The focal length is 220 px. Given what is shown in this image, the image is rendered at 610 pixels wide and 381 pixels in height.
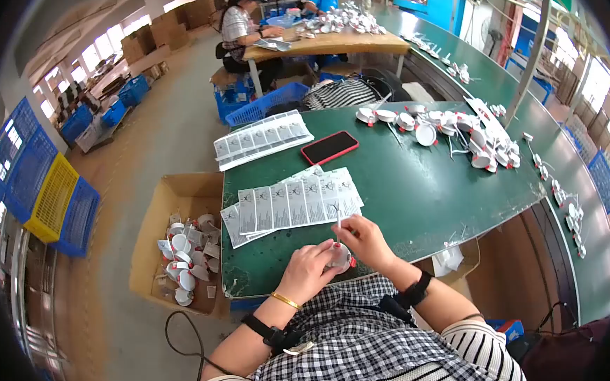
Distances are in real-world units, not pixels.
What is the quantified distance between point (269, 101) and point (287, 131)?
104.8cm

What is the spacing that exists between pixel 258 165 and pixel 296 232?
24.8 cm

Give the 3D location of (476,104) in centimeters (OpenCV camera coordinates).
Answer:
(84.0, -42.0, 74.0)

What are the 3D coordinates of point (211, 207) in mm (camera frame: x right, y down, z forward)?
(-378, 69, 809)

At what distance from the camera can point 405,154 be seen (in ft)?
1.986

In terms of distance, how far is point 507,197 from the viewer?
1.542 feet

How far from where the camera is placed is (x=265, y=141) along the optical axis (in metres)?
0.666

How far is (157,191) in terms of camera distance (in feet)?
2.223

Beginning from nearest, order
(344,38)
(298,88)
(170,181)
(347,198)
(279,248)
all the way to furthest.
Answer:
(279,248) < (347,198) < (170,181) < (344,38) < (298,88)

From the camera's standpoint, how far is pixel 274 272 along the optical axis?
0.440m

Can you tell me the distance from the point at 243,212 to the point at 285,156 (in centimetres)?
21.4

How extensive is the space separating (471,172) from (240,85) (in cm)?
181.8

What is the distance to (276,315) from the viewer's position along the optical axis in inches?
12.27

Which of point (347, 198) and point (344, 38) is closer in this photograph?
point (347, 198)

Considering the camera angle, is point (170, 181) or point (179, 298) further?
point (170, 181)

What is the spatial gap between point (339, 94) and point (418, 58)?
93.4 cm

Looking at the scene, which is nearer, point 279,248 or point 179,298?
point 279,248

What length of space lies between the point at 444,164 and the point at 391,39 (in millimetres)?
1214

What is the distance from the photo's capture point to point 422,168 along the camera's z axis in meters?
0.572

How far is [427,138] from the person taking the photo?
0.594 metres

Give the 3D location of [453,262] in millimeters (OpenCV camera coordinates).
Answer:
(797, 391, 908)

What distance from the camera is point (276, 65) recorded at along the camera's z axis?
166.4 centimetres

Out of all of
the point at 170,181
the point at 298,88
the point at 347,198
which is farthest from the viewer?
the point at 298,88
